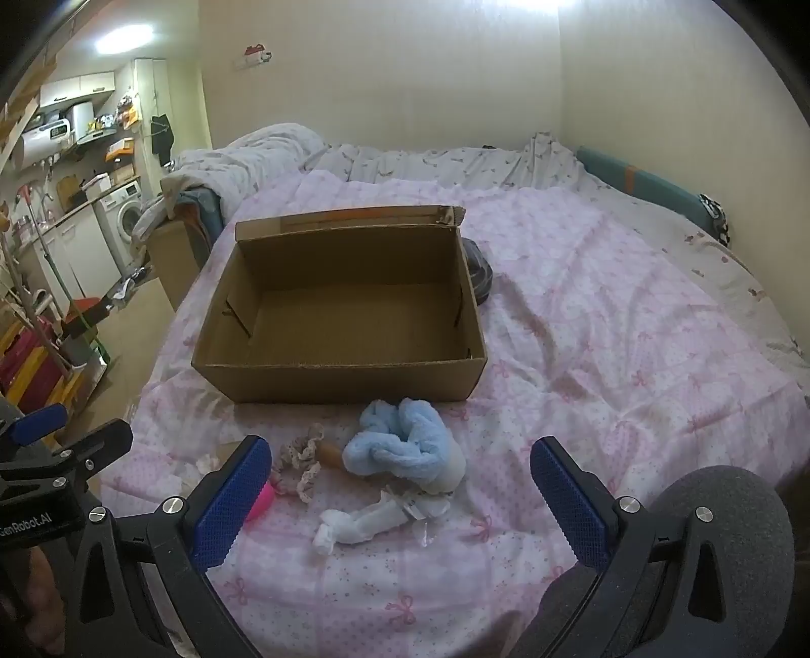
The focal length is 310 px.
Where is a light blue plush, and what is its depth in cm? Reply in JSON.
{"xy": [406, 442], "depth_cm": 23.4}
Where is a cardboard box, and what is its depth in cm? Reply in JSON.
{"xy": [355, 304], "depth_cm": 41.6}
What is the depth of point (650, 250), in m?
0.62
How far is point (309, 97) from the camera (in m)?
1.24
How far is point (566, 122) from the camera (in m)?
1.26
